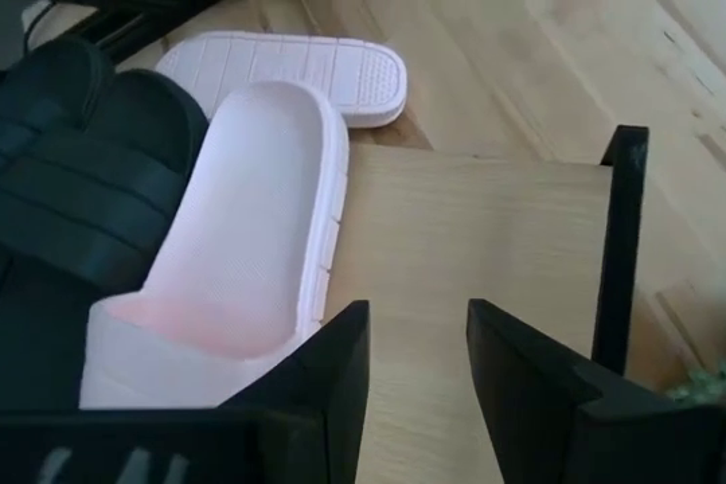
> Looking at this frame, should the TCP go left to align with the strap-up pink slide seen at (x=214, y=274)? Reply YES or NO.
YES.
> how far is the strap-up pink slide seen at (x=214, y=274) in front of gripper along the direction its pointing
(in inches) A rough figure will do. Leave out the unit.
4
